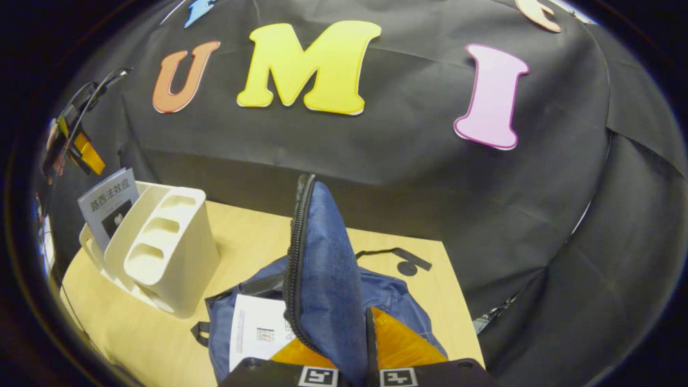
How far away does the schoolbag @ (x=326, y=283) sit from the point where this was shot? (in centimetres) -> About 9.3 centimetres
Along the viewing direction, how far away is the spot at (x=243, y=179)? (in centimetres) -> About 68.3 centimetres
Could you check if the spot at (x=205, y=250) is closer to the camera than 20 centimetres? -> No
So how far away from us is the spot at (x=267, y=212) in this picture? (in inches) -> About 29.0 inches
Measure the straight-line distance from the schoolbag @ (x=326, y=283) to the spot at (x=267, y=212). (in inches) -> About 27.2 inches
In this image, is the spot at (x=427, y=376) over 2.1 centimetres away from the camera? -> Yes
